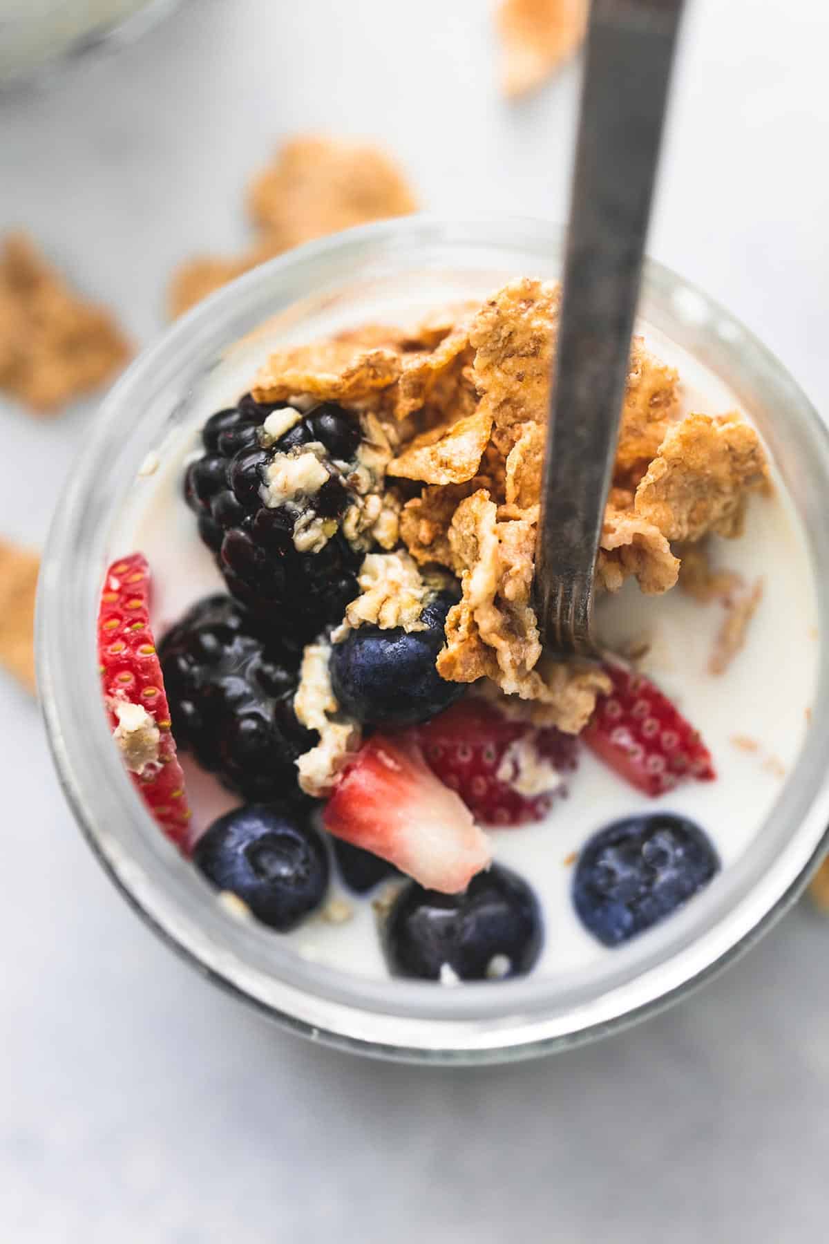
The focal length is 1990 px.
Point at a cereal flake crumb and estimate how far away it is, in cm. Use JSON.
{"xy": [322, 721], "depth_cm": 18.1}
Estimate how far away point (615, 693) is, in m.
0.189
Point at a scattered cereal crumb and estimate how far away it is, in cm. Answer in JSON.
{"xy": [302, 208], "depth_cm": 22.6}
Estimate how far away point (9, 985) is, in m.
0.224
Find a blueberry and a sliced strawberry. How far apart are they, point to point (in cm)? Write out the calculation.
Blueberry: at (466, 929), depth ≈ 18.9 cm
Sliced strawberry: at (141, 694), depth ≈ 18.3 cm
Offset in the image plane ≈ 3.8 cm
Depth offset = 18.9 - 18.3 = 0.6 cm
Total distance = √(offset in the image plane² + depth offset²) = √(3.8² + 0.6²) = 3.8 cm
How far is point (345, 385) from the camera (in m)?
0.178
